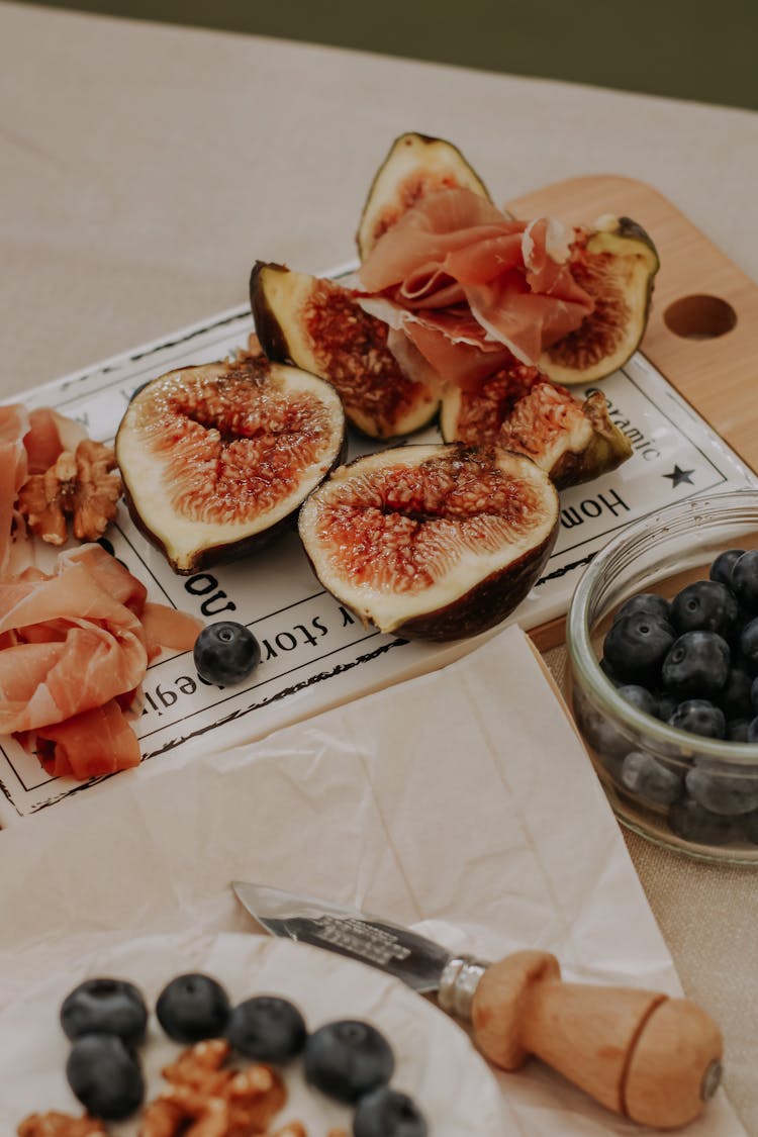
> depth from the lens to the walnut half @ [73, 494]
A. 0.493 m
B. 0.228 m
A
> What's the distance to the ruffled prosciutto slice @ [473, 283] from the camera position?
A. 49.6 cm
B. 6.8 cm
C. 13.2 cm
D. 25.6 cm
A
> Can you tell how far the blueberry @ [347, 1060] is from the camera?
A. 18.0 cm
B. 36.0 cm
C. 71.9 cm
B
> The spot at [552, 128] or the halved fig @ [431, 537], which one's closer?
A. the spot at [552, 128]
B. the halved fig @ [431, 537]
B
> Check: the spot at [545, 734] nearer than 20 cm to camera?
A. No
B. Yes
A
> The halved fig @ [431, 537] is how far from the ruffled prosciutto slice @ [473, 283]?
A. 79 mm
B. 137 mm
A
